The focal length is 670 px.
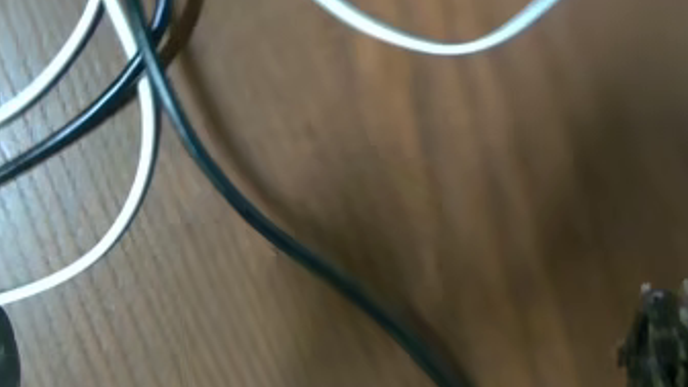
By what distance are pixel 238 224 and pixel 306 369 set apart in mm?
47

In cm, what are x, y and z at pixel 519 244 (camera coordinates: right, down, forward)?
(5.3, 1.5, 20.8)

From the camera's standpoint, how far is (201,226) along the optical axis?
0.615 feet

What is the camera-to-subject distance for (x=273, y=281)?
7.60 inches

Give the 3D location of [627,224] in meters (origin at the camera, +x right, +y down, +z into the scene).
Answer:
(0.089, 0.009, 0.215)

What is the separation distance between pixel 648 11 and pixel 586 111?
3.9 centimetres

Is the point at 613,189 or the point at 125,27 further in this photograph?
the point at 613,189

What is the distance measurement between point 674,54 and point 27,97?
19.7 cm

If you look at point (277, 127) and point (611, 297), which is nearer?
point (277, 127)

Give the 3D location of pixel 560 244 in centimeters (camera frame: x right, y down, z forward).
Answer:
(6.6, 1.5, 21.1)

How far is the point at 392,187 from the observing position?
0.199 meters

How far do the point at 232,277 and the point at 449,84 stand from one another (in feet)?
0.280

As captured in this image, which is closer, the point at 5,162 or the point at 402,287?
the point at 5,162

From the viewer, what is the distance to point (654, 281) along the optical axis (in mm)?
219

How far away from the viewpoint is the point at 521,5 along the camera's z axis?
203mm

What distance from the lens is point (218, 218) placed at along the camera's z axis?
0.618 feet

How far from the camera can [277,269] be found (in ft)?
0.633

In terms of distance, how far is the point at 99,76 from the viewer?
0.179m

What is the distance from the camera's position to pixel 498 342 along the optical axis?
0.686 feet

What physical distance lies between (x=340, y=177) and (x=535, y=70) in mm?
69
